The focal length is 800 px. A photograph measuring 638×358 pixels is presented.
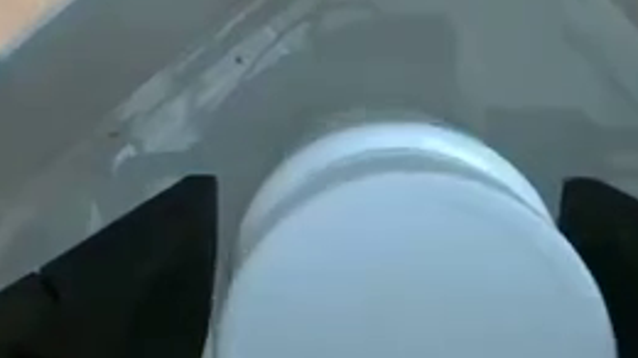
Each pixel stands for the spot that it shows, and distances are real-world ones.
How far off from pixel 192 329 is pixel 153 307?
0.02 meters

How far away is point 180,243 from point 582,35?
3.33 inches

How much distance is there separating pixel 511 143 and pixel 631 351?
0.06 meters

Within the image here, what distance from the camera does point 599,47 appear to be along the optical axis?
0.14 m

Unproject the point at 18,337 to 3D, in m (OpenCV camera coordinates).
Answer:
(-0.025, 0.013, 0.066)

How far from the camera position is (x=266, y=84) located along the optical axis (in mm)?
141

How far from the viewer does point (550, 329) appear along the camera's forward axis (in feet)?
0.24

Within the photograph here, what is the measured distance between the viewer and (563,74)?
0.459 ft

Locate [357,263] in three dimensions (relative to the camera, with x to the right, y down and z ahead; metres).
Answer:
(0.003, 0.007, 0.073)

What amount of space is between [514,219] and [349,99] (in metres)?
0.07

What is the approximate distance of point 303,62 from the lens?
141 millimetres

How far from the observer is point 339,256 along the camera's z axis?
0.07 metres

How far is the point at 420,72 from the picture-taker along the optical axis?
141 mm

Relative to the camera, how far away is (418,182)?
0.07 m

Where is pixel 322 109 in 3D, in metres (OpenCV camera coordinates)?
(0.001, -0.013, 0.141)

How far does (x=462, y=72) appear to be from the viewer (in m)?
0.14
